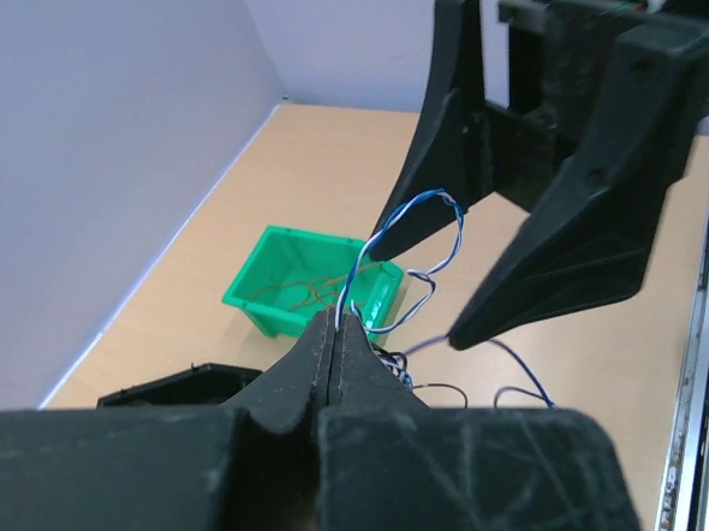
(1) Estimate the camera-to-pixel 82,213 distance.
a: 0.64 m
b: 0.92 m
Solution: a
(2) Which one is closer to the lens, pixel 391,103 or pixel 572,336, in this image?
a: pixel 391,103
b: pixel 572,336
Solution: b
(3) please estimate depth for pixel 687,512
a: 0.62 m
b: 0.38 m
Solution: b
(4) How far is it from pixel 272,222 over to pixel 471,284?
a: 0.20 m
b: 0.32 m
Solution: b
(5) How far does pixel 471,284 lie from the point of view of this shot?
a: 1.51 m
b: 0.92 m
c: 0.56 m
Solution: c
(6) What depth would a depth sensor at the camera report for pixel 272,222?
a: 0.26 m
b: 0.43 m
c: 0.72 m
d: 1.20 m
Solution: c
